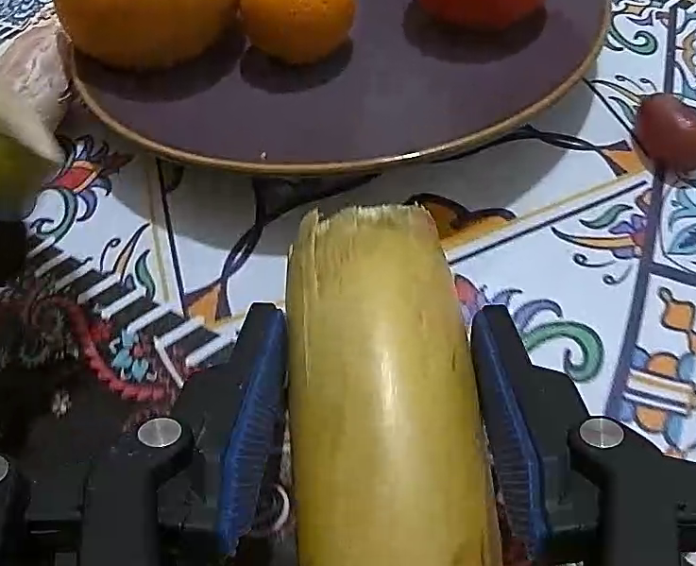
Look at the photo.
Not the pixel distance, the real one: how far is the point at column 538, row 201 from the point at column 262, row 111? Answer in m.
I'd say 0.086 m.
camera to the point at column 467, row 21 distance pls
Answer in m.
Maybe 0.170 m.
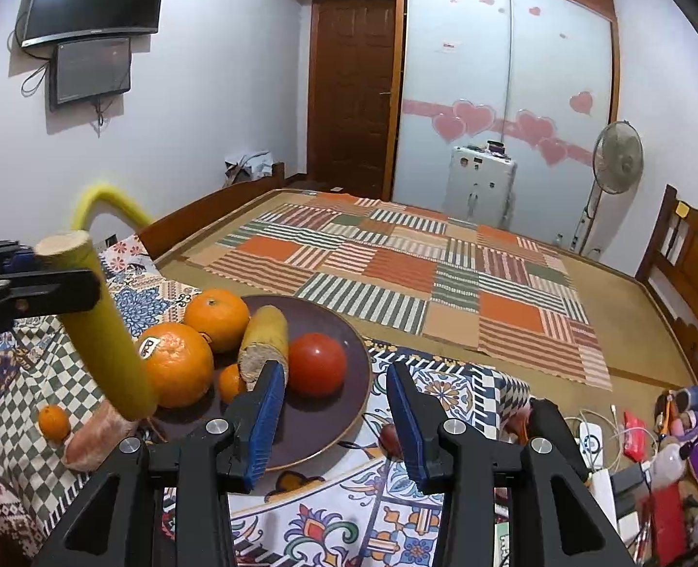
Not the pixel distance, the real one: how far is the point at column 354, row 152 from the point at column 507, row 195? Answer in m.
I'd say 1.561 m.
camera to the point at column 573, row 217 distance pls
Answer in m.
Maybe 1.628 m.
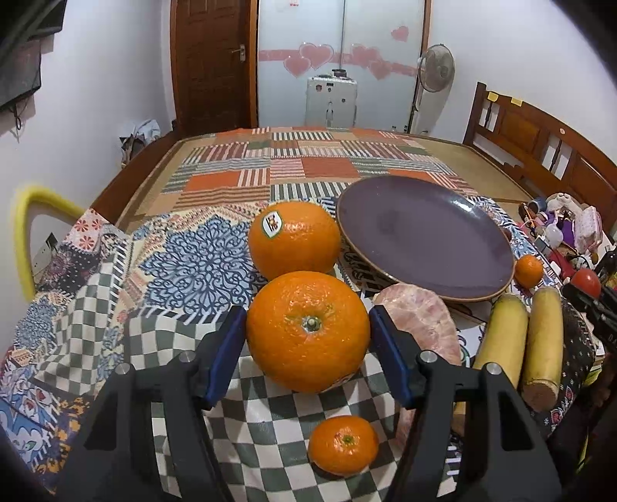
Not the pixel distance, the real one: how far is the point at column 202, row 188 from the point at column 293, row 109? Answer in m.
I'd say 1.526 m.
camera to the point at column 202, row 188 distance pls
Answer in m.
Maybe 0.659 m.
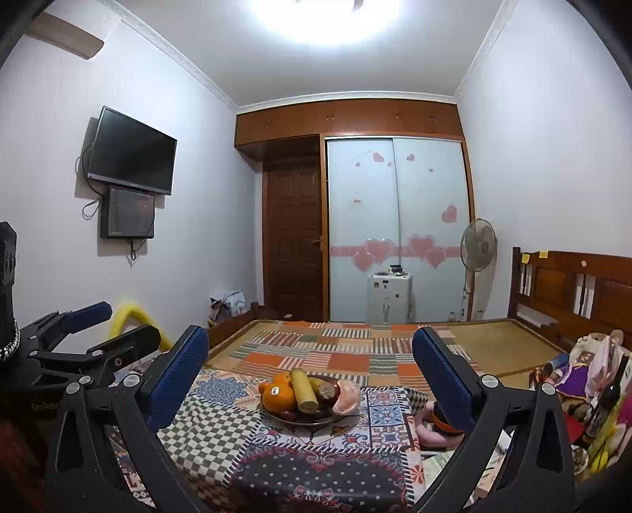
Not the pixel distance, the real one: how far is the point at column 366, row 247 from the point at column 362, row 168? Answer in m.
I'd say 0.798 m.
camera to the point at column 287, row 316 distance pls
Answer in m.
Maybe 3.064 m.
